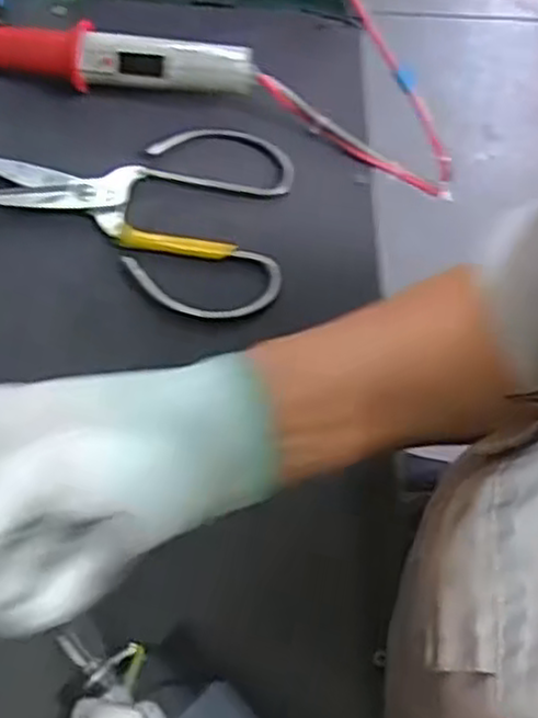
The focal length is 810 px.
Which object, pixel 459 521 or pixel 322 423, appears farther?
pixel 322 423

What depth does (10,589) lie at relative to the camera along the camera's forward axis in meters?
0.27

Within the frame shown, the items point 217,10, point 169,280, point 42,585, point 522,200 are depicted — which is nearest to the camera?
point 42,585

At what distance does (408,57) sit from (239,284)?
4.223 ft

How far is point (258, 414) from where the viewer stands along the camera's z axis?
0.30m

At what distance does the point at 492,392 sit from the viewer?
1.173 ft

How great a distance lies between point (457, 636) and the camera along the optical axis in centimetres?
23.7

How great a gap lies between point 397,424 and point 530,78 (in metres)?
1.45

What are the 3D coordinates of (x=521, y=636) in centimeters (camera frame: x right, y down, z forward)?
(6.4, 7.1, 22.4)

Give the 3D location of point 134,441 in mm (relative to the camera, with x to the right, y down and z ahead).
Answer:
(-47, 28, 279)

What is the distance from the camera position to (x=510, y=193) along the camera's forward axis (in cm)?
144.5

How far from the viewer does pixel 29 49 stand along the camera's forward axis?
48.5 cm

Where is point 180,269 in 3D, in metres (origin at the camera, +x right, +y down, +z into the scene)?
(-0.052, -0.052, 0.460)

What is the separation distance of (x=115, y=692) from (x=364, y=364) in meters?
0.15

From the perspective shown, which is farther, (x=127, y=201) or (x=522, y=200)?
(x=522, y=200)

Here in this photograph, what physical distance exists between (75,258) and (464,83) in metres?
1.30

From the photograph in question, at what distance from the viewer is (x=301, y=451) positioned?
0.33 meters

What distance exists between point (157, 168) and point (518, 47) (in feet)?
4.54

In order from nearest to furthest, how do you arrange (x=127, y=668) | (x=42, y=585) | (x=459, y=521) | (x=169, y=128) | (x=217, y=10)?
(x=459, y=521), (x=42, y=585), (x=127, y=668), (x=169, y=128), (x=217, y=10)

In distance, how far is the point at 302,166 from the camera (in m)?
0.51

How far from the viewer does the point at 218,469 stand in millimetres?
299

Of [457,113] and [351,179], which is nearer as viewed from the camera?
[351,179]

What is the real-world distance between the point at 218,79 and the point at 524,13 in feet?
4.72
